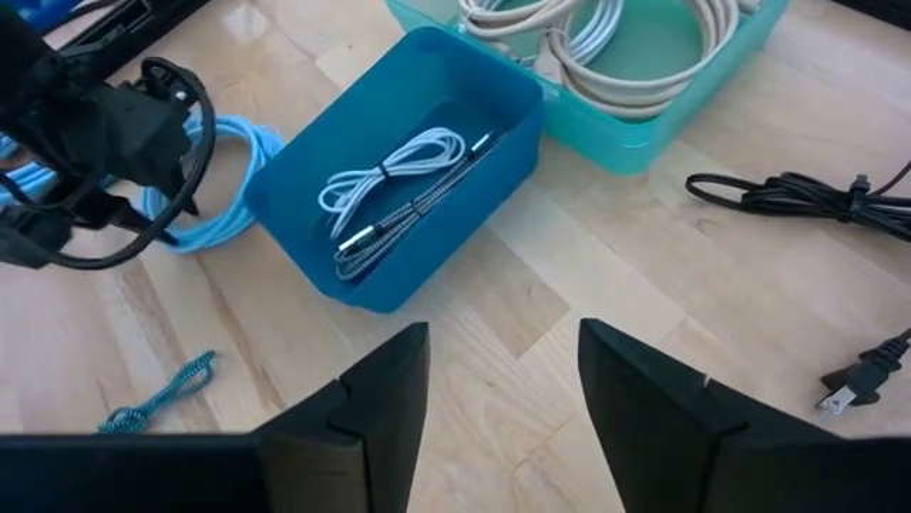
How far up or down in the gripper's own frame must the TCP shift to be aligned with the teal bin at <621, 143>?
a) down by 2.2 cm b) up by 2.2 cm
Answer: b
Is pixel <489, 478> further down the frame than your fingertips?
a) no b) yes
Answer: b
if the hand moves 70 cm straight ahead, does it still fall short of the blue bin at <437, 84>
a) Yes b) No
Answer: b
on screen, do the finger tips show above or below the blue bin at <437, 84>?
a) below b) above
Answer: a
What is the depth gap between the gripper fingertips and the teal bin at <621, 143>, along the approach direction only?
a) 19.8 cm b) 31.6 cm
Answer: a
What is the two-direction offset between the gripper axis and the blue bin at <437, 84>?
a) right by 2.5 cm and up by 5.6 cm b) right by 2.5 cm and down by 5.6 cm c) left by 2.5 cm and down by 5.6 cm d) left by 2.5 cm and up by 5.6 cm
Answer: d
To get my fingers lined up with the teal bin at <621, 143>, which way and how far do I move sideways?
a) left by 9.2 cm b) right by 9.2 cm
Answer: b
